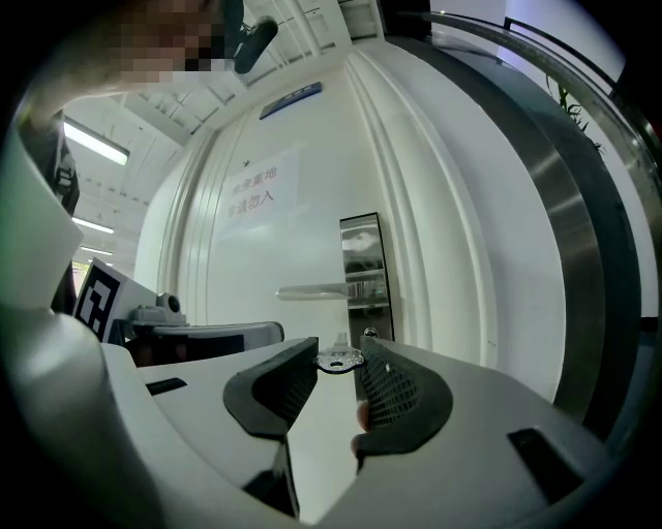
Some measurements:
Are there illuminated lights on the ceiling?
Yes, there are.
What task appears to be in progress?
Unlocking a door with a key.
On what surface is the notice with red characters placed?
The notice with red characters is on the white door.
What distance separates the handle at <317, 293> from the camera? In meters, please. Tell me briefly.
About 0.195 m from the camera.
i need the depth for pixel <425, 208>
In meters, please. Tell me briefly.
About 0.192 m from the camera.
